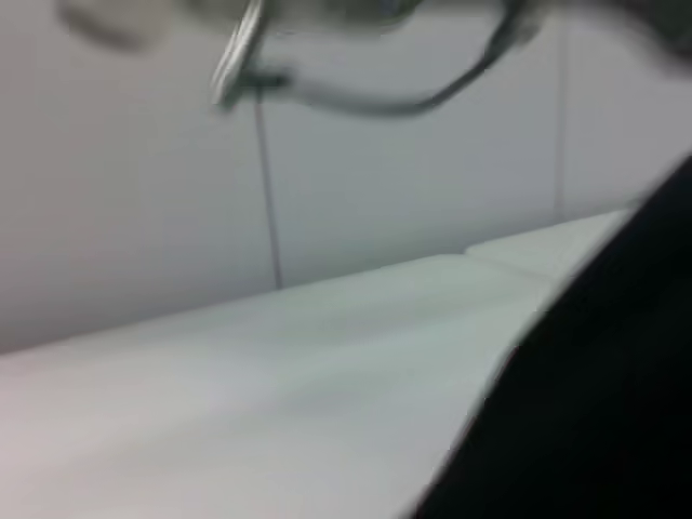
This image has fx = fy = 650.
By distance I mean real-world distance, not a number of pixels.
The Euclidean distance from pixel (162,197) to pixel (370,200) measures 24 cm.
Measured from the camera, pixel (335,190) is 76 cm away.
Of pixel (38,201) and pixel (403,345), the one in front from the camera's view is pixel (403,345).
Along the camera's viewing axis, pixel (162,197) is 69 cm out.
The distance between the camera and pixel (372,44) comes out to 74 cm.
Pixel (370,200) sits 78 cm from the camera.
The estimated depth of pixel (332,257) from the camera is 77 cm.
